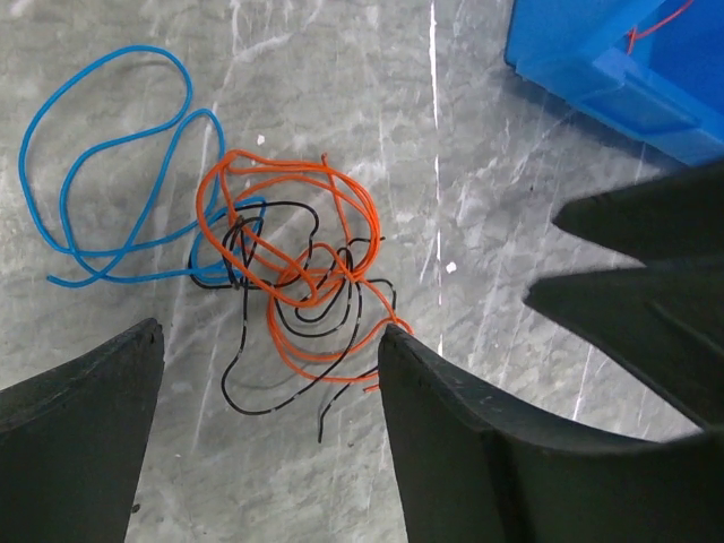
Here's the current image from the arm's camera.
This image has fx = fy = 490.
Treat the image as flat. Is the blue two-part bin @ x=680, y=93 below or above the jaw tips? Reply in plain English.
In the image, the blue two-part bin @ x=680, y=93 is above the jaw tips.
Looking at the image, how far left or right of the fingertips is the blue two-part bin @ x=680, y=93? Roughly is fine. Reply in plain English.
21 centimeters to the right to line up with the blue two-part bin @ x=680, y=93.
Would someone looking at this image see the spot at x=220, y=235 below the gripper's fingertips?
No.
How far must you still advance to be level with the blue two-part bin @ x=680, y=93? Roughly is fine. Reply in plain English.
Approximately 16 centimeters.
